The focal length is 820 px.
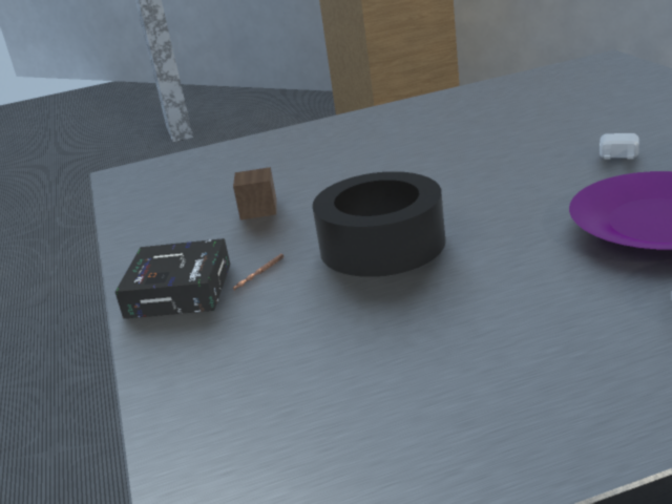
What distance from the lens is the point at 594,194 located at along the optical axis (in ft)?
2.46

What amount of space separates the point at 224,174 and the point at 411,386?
479mm

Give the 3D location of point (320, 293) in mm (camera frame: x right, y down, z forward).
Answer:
(-13, 35, 687)

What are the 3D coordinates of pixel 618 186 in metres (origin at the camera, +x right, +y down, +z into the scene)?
(0.262, -0.061, 0.759)

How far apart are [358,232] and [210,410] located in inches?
7.88

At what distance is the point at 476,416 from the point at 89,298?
2.14 meters

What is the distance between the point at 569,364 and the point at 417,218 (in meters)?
0.19

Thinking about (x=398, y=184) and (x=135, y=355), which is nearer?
(x=135, y=355)

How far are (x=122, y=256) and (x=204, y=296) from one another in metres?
0.16

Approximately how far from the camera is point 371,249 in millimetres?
686

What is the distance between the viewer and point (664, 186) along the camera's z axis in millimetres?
751

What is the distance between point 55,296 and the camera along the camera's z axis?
2533mm

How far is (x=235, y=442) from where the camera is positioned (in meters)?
0.53

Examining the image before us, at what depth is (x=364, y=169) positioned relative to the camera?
916 millimetres

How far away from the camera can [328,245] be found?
711 mm

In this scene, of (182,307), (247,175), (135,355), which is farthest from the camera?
(247,175)

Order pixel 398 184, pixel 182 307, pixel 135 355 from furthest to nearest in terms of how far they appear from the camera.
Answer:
pixel 398 184
pixel 182 307
pixel 135 355

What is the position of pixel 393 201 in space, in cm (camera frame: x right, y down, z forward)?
(5.3, -4.8, 76.6)

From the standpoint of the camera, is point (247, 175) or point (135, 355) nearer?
point (135, 355)

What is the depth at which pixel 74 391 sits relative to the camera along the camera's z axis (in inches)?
81.25

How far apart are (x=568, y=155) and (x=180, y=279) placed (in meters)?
0.44

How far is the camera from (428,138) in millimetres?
975
